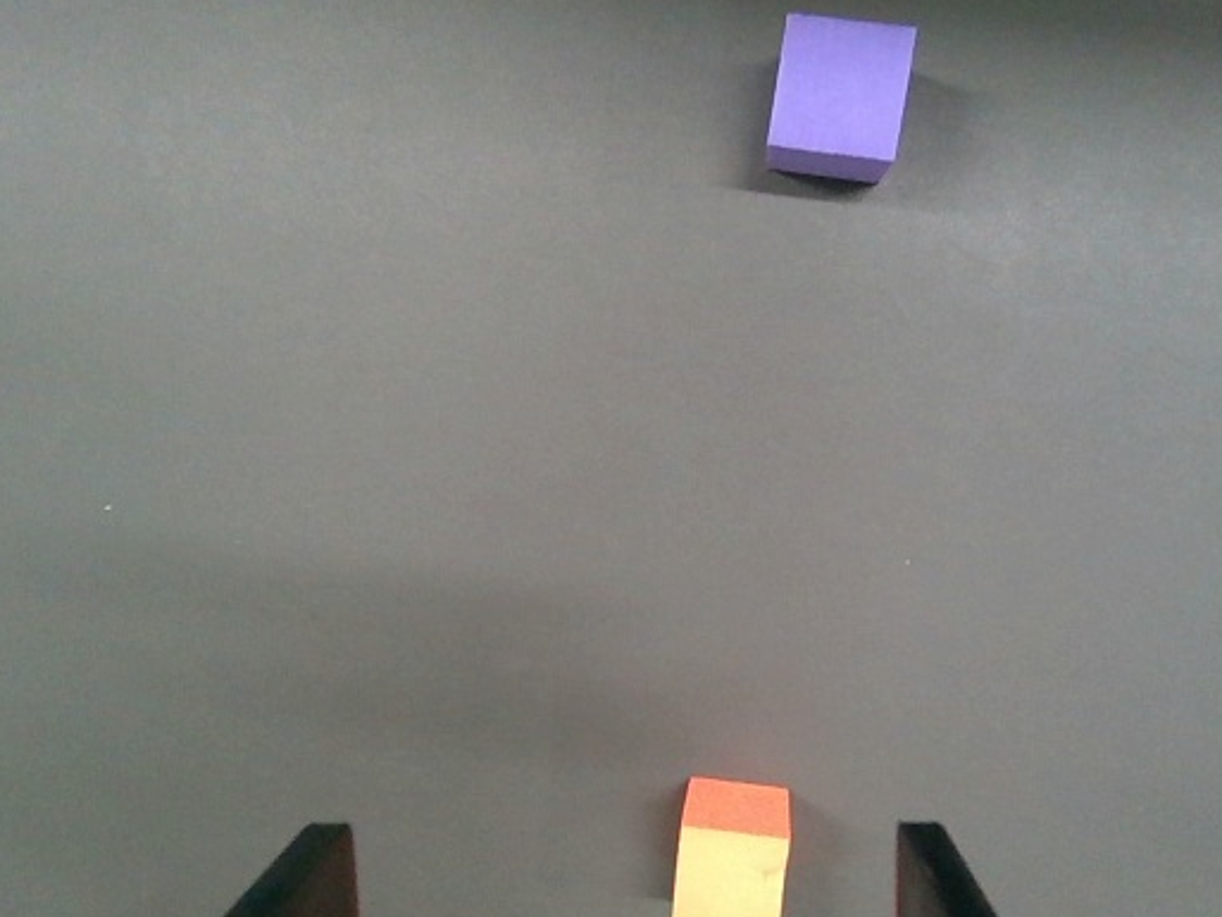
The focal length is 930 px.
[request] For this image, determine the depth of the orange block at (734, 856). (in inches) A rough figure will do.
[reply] roughly 20 in
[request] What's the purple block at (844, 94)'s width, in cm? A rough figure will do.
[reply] roughly 6 cm
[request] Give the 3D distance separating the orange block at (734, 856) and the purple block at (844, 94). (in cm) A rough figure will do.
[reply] roughly 40 cm
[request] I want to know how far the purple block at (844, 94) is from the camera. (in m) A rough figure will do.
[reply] roughly 0.43 m
